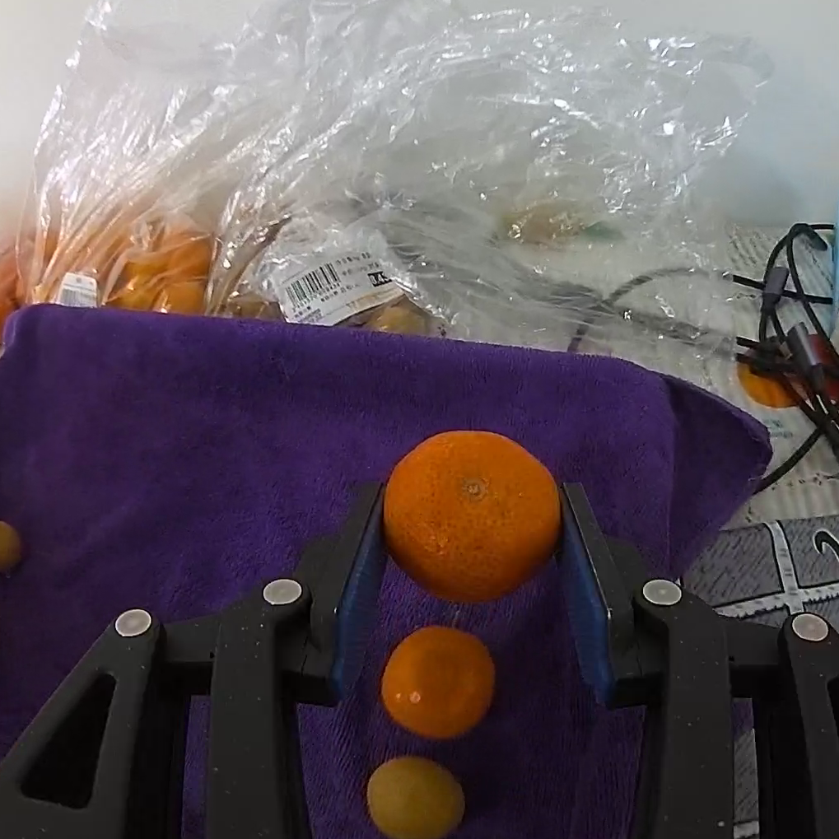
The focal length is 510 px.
Input: Before the grasp: does the orange fruit at (x=473, y=514) fit within a 0.96 inches grip aperture?
Output: no
